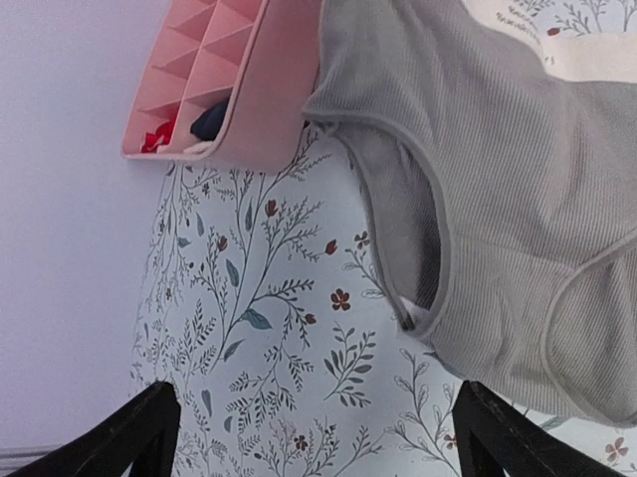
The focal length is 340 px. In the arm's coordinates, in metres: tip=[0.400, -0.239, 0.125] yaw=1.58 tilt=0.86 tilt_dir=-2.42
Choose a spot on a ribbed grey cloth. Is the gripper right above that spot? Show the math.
Ribbed grey cloth: at (499, 164)
Going straight down, the gripper lands at: (437, 347)
Error right in the image ≈ 0.047 m
Error up in the image ≈ 0.095 m
Image right, in the arm's axes = (cos(yaw), sin(yaw)) = (cos(1.58), sin(1.58)) = (-0.009, 1.000)
Image up, in the arm's axes = (-sin(yaw), cos(yaw)) = (-1.000, -0.009)
Move = error right × image right + error up × image up = 0.047 × (-0.009, 1.000) + 0.095 × (-1.000, -0.009) = (-0.095, 0.046) m
Target = tip + move = (0.400, -0.239) + (-0.095, 0.046) = (0.305, -0.193) m
Length of the move = √((-0.095)² + 0.046²) = 0.106 m
Lined up (within 0.02 m)? 0.106 ≥ 0.02, so no
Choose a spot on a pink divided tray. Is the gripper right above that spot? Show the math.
Pink divided tray: at (213, 37)
Going straight down, the gripper lands at: (437, 347)
Error right in the image ≈ -0.176 m
Error up in the image ≈ 0.282 m
Image right, in the arm's axes = (cos(yaw), sin(yaw)) = (cos(1.58), sin(1.58)) = (-0.009, 1.000)
Image up, in the arm's axes = (-sin(yaw), cos(yaw)) = (-1.000, -0.009)
Move = error right × image right + error up × image up = -0.176 × (-0.009, 1.000) + 0.282 × (-1.000, -0.009) = (-0.280, -0.179) m
Target = tip + move = (0.400, -0.239) + (-0.280, -0.179) = (0.120, -0.418) m
Length of the move = √((-0.280)² + (-0.179)²) = 0.332 m
Lined up (within 0.02 m)? 0.332 ≥ 0.02, so no
